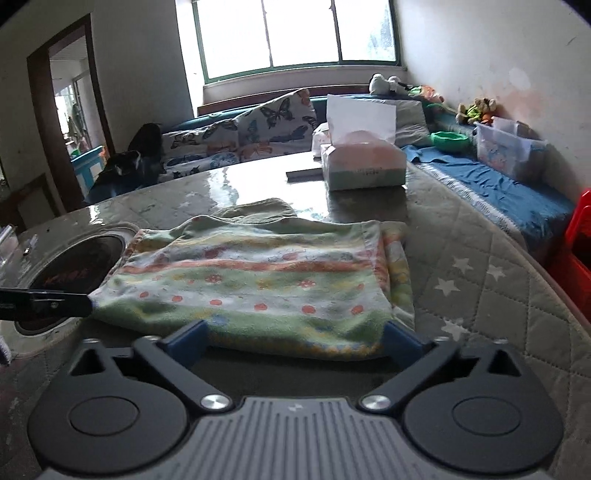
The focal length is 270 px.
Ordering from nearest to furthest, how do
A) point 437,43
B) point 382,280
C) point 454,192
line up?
point 382,280 < point 454,192 < point 437,43

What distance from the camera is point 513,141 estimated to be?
3.283ft

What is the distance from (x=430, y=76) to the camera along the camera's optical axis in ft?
6.09

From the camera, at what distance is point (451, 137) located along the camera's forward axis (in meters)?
1.51

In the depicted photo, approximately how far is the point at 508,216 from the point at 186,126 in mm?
2064

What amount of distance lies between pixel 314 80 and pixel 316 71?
3.77 inches

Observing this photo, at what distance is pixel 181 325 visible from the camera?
186 mm

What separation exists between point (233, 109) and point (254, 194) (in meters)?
1.87

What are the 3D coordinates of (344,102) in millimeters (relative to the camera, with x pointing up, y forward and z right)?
(234, 366, 73)

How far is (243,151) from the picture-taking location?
1746 millimetres

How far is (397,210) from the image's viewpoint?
1.066 ft

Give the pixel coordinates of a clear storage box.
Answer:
[504, 149]

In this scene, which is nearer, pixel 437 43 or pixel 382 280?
pixel 382 280

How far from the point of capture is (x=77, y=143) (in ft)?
8.97

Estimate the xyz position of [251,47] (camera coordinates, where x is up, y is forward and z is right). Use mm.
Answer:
(2075, 2108, -441)

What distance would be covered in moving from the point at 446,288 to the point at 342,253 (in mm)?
96

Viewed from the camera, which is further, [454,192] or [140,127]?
[140,127]

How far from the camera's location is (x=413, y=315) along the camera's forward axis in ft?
0.60
